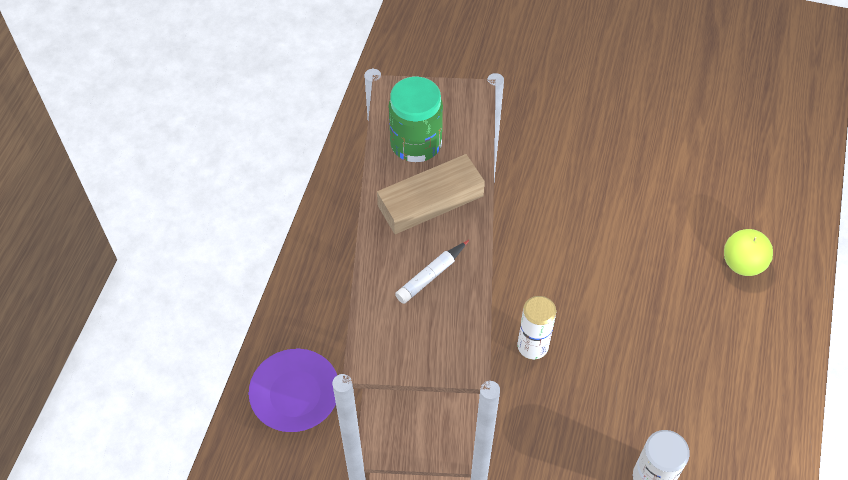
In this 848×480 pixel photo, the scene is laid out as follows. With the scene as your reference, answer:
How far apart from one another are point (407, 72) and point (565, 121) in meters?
0.334

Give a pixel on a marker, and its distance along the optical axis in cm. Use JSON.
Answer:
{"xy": [429, 273], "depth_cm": 123.9}

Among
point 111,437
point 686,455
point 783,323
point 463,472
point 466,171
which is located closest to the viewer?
point 466,171

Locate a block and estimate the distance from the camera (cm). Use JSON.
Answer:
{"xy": [430, 193], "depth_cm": 128.1}

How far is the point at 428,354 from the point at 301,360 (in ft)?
2.080

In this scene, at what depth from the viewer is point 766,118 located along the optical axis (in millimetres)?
2087

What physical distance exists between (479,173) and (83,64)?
7.550 ft

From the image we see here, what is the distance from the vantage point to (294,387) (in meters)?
1.777

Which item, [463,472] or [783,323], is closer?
[463,472]

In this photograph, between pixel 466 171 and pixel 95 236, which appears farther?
pixel 95 236

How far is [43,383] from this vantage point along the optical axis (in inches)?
104.40

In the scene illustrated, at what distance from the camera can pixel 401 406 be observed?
1.459 metres

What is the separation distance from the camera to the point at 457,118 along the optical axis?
1382 mm

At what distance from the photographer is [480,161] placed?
134.5 cm

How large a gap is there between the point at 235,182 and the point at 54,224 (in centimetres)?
64.2

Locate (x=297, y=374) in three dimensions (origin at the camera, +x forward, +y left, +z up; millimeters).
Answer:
(1790, 212, -226)

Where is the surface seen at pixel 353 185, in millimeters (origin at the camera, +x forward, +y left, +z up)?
(2002, 132, 102)

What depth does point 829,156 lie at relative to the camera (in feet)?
6.684

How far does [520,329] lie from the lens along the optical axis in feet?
5.786
